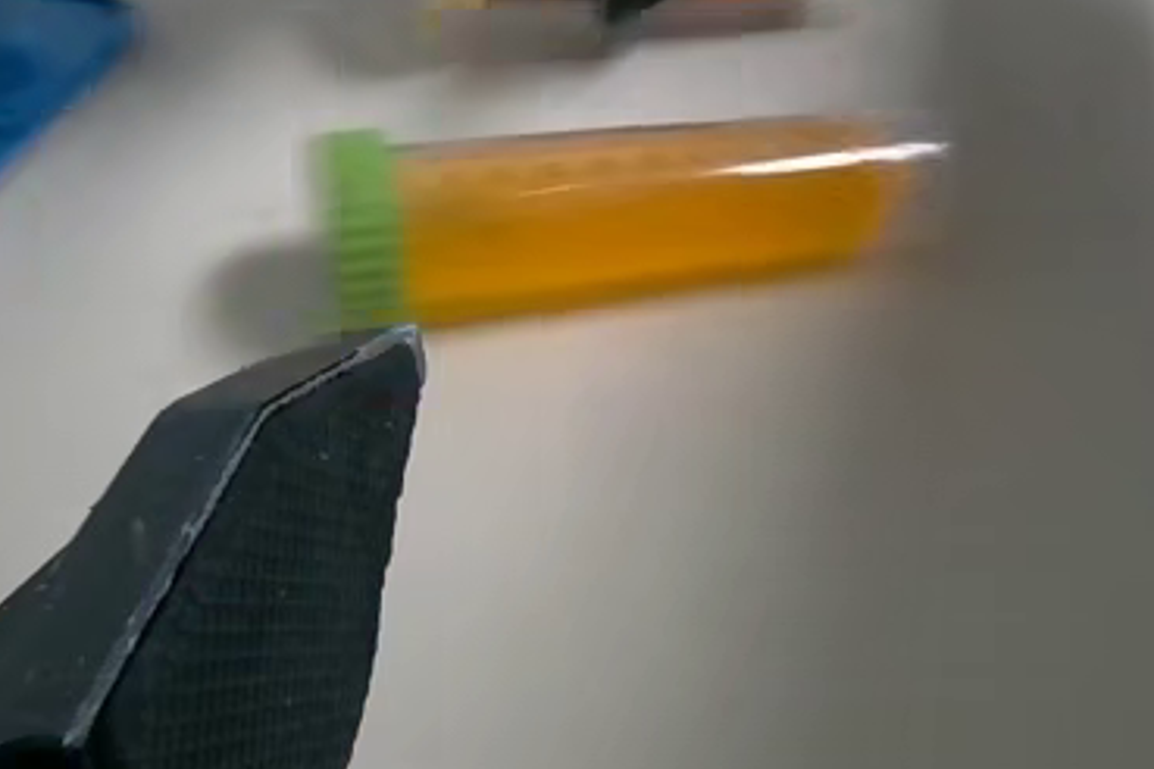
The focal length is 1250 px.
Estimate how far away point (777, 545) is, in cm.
19.1
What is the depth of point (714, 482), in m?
0.20
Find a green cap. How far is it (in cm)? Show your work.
Position in the image: (361, 195)
Edges: (325, 233), (400, 227)
Size in the image = sqrt((400 - 325)^2 + (233 - 227)^2) = 75 px
Real size ≈ 1.2 cm
Depth = focal length * real size / size in the image = 1250 * 1.2 / 75 = 20.0 cm
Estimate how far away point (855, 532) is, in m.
0.20
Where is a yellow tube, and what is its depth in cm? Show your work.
Position in the image: (480, 229)
Edges: (630, 130), (635, 296)
Size in the image = sqrt((635 - 630)^2 + (296 - 130)^2) = 166 px
Real size ≈ 3.0 cm
Depth = focal length * real size / size in the image = 1250 * 3.0 / 166 = 22.6 cm
